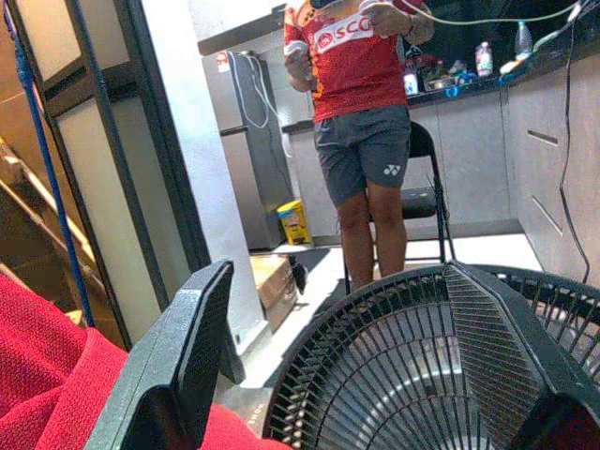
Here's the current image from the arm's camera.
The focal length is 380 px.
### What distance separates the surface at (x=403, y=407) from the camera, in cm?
28.0 cm

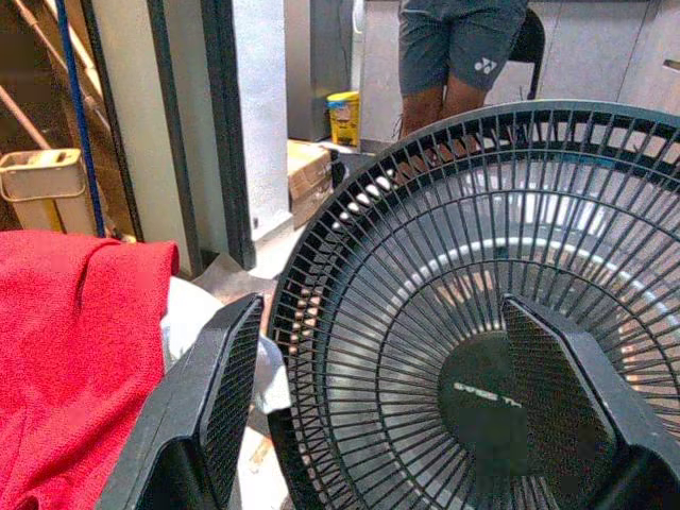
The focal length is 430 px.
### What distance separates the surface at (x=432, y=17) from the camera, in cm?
108.1 cm

